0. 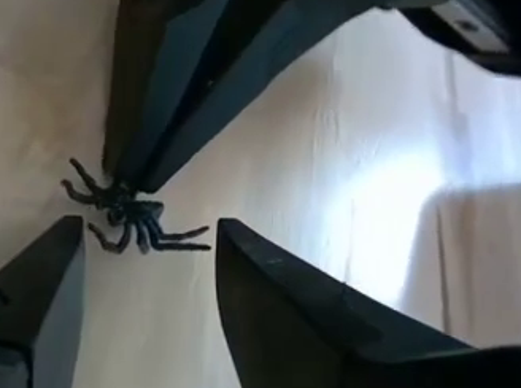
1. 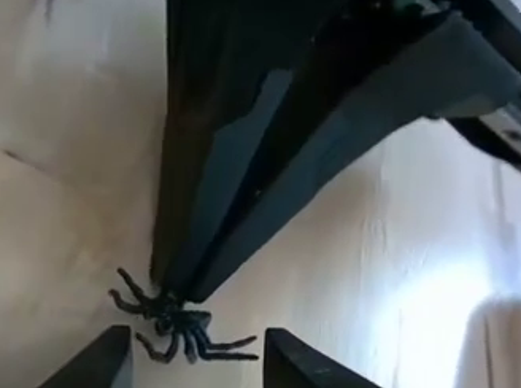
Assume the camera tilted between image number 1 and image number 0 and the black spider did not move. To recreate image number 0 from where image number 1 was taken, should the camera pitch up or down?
down
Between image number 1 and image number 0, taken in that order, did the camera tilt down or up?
down
